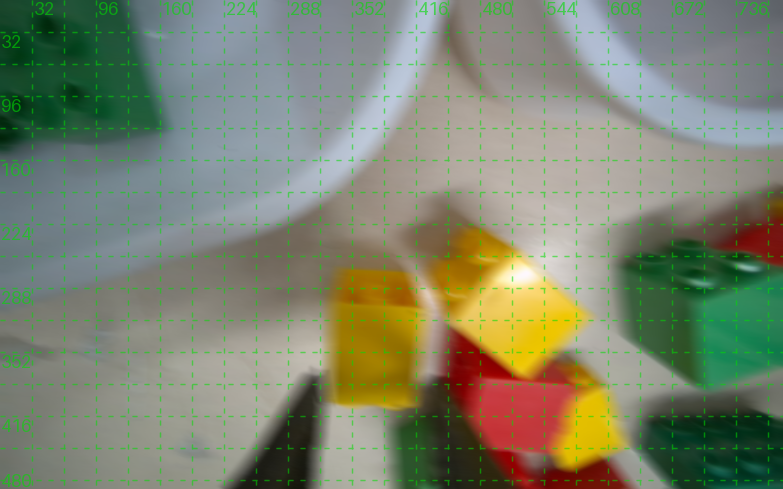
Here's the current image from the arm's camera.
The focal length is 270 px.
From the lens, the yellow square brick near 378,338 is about 9.6cm away.
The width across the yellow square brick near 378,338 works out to 3.2cm.
